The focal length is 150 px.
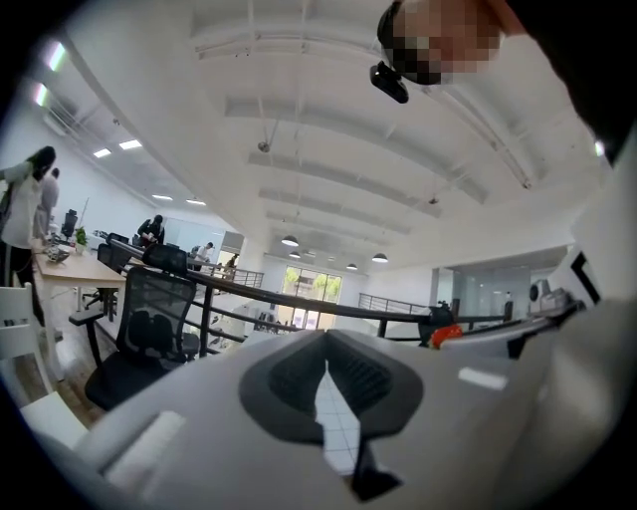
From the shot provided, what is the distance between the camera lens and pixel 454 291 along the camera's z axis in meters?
4.155

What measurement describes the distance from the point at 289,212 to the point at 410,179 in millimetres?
4153

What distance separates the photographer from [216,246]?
460.8 centimetres

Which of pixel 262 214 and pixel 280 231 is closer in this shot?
pixel 262 214

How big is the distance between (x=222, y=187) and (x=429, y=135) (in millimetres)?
4058

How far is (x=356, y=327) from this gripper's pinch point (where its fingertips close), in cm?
663.5

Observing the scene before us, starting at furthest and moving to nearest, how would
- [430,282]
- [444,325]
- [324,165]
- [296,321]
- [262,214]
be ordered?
1. [296,321]
2. [262,214]
3. [430,282]
4. [324,165]
5. [444,325]

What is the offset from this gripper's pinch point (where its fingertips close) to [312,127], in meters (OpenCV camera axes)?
(-0.168, -2.120, 1.876)

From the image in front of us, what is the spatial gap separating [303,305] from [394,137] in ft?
9.637

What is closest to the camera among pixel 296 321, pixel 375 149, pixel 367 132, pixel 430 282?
pixel 367 132

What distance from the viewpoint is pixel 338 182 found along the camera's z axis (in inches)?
134.36

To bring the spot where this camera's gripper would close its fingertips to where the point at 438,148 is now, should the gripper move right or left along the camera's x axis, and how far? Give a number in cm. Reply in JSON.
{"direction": "right", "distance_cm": 205.3}

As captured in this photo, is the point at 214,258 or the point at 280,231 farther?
the point at 280,231

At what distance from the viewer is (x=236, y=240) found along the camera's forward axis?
5151mm

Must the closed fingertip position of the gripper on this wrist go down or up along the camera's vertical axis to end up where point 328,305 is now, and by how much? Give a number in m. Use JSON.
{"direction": "down", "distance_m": 0.317}

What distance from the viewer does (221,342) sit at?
12.288ft

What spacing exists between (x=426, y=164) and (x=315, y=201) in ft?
11.022

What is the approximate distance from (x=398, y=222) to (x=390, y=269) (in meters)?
1.932

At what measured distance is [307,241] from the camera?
6799 millimetres

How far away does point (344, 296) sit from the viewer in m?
6.845

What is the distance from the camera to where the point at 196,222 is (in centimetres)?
453.8

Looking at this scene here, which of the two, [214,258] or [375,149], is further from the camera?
[214,258]

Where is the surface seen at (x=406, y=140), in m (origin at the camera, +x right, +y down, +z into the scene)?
(1.470, -1.982, 2.027)

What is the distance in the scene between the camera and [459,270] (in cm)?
415.5

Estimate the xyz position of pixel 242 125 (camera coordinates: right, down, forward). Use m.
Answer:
(-1.478, -2.416, 2.068)

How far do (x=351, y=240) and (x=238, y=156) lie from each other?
5.286 metres

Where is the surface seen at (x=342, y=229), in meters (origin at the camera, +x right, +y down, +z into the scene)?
(0.856, -1.028, 6.017)
